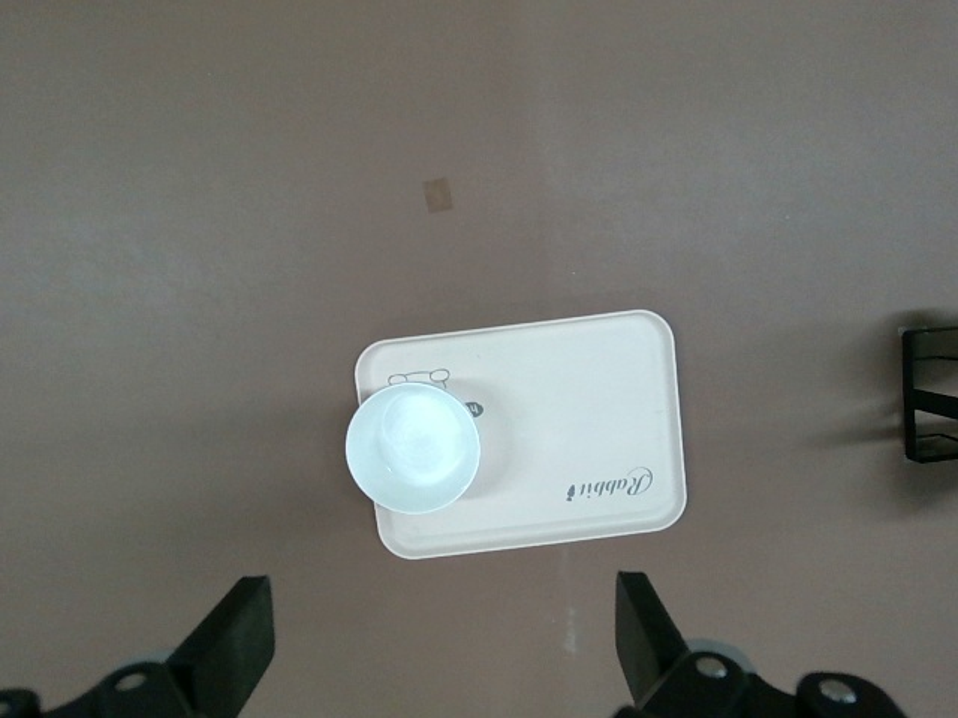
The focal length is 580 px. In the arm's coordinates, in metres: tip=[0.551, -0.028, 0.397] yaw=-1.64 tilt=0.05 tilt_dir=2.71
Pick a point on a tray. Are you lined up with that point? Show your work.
Tray: pixel (571, 400)
Spot straight below the gripper: (480, 374)
Error right in the picture ≈ 0.087 m
Error up in the picture ≈ -0.026 m
Picture right, in the arm's axes = (cos(yaw), sin(yaw)) = (cos(-1.64), sin(-1.64)) = (-0.069, -0.998)
Picture up, in the arm's axes = (-sin(yaw), cos(yaw)) = (0.998, -0.069)
Move = error right × picture right + error up × picture up = 0.087 × (-0.069, -0.998) + (-0.026) × (0.998, -0.069) = (-0.032, -0.085) m
Goal = tip + move = (0.551, -0.028) + (-0.032, -0.085) = (0.519, -0.113) m
Length of the move = √((-0.032)² + (-0.085)²) = 0.091 m
Lined up (within 0.02 m)? 0.091 ≥ 0.02, so no
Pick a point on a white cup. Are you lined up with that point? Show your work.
White cup: pixel (410, 437)
Spot straight below the gripper: (480, 374)
Error right in the picture ≈ -0.067 m
Error up in the picture ≈ -0.057 m
Picture right, in the arm's axes = (cos(yaw), sin(yaw)) = (cos(-1.64), sin(-1.64)) = (-0.069, -0.998)
Picture up, in the arm's axes = (-sin(yaw), cos(yaw)) = (0.998, -0.069)
Move = error right × picture right + error up × picture up = -0.067 × (-0.069, -0.998) + (-0.057) × (0.998, -0.069) = (-0.052, 0.071) m
Goal = tip + move = (0.551, -0.028) + (-0.052, 0.071) = (0.499, 0.043) m
Length of the move = √((-0.052)² + 0.071²) = 0.088 m
Lined up (within 0.02 m)? 0.088 ≥ 0.02, so no
